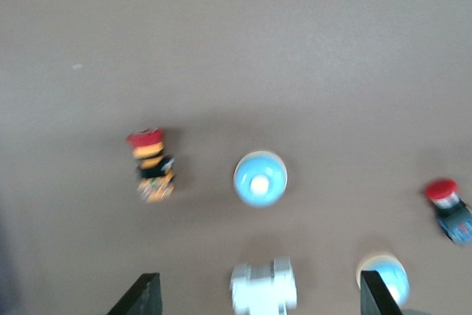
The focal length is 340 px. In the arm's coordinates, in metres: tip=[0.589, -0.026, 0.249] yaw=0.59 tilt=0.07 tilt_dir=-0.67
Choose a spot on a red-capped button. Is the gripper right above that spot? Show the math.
Red-capped button: at (452, 208)
Where the gripper would land: (267, 168)
Error right in the picture ≈ 0.223 m
Error up in the picture ≈ -0.053 m
Picture right, in the arm's axes = (cos(yaw), sin(yaw)) = (cos(0.59), sin(0.59)) = (0.831, 0.556)
Picture up, in the arm's axes = (-sin(yaw), cos(yaw)) = (-0.556, 0.831)
Move = error right * picture right + error up * picture up = 0.223 * (0.831, 0.556) + (-0.053) * (-0.556, 0.831) = (0.215, 0.080) m
Goal = tip + move = (0.589, -0.026) + (0.215, 0.080) = (0.804, 0.054) m
Length of the move = sqrt(0.215^2 + 0.080^2) = 0.229 m
Lined up (within 0.02 m)? 0.229 >= 0.02, so no
